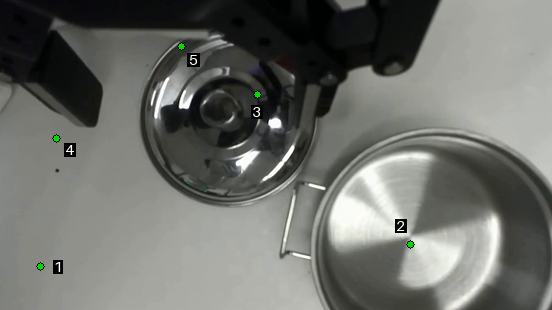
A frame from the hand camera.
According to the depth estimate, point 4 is 8 in from the camera.
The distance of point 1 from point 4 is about 3 in.
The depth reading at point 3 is 7 in.
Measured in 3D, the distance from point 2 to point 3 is 4 in.
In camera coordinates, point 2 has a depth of 7 in.
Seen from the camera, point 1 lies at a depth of 8 in.
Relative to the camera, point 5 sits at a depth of 7 in.
